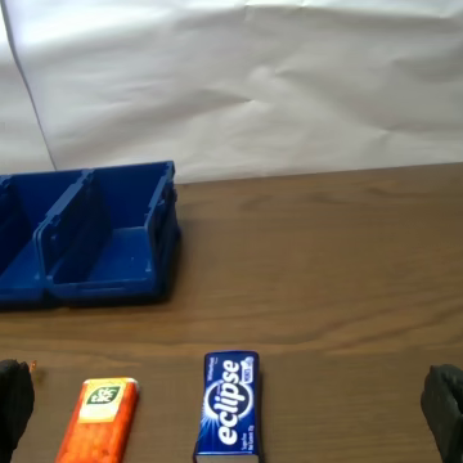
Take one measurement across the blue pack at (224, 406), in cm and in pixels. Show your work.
Real span: about 3.5 cm
Edge pixels: (202, 407), (259, 406)
Span in pixels = sqrt((259 - 202)^2 + (407 - 406)^2) = 57 px
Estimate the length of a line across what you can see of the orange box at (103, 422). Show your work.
Real span: about 4.0 cm
Edge pixels: (72, 414), (129, 430)
Span in pixels = sqrt((129 - 72)^2 + (430 - 414)^2) = 59 px
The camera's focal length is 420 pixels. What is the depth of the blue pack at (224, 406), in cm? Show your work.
Distance = focal length * real span / span in pixels = 420 * 3.5 / 57 = 25.8 cm
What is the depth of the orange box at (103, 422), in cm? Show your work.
Distance = focal length * real span / span in pixels = 420 * 4.0 / 59 = 28.5 cm
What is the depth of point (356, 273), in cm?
40.6
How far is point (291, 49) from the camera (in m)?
0.526
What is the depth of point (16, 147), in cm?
60.1
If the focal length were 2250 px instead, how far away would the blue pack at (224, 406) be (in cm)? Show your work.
Distance = focal length * real span / span in pixels = 2250 * 3.5 / 57 = 138.2 cm
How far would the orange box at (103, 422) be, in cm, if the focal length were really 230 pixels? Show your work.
Distance = focal length * real span / span in pixels = 230 * 4.0 / 59 = 15.6 cm
